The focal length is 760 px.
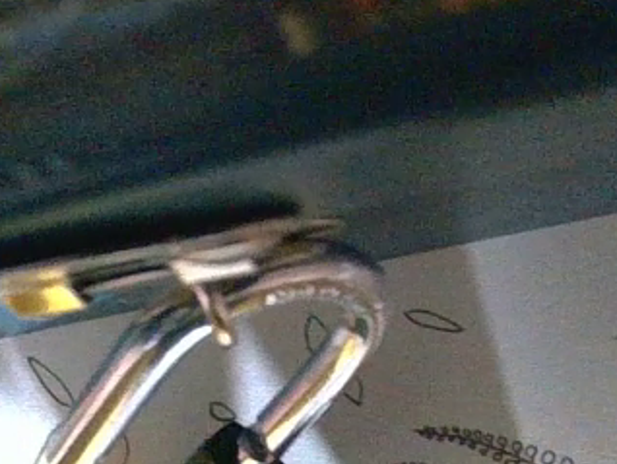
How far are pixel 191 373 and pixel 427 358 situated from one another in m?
0.031

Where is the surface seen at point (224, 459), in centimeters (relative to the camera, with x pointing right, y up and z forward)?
(-1.0, -2.7, 8.8)

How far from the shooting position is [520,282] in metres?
0.096

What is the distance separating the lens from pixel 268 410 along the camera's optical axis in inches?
3.54

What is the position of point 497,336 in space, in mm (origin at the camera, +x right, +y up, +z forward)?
(24, -13, 95)

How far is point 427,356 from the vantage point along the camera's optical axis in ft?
0.316

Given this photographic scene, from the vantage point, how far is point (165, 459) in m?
0.100

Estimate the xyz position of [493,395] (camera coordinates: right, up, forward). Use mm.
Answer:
(23, -20, 94)

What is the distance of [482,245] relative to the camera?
3.81 inches

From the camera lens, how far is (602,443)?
0.302 feet

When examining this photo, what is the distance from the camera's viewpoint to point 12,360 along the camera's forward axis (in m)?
0.105

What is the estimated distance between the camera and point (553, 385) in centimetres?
9.4

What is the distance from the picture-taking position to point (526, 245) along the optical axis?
96 mm
